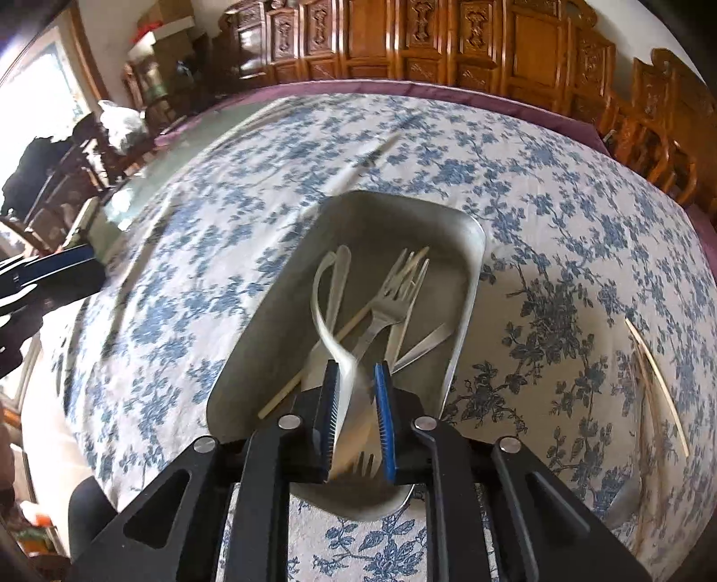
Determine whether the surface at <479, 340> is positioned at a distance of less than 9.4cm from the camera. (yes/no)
no
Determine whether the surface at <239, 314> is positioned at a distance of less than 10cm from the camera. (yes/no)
no
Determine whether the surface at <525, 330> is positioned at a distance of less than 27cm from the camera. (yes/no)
yes
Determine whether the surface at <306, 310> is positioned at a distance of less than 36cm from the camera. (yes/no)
yes
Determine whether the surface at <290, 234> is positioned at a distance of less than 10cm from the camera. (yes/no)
no
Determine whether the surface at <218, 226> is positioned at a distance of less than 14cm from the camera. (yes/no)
no
